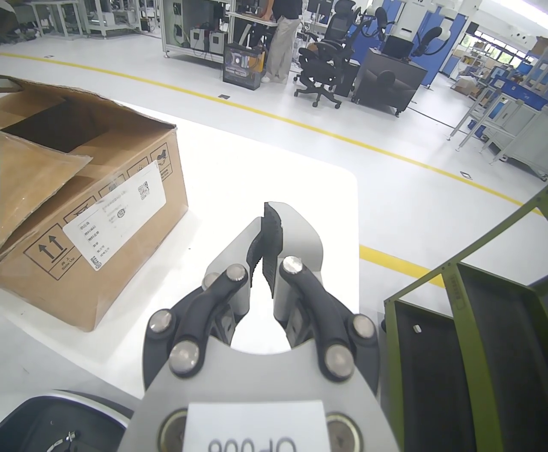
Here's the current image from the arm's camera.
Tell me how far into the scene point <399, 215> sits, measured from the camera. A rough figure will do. Depth: 1.5 m.
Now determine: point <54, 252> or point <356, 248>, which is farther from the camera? Farther: point <356, 248>
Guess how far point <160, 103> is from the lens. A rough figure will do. Maybe 2.0 m.
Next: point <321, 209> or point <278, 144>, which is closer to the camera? The closer one is point <321, 209>.
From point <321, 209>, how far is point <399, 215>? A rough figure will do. Straight line: 1.4 m.
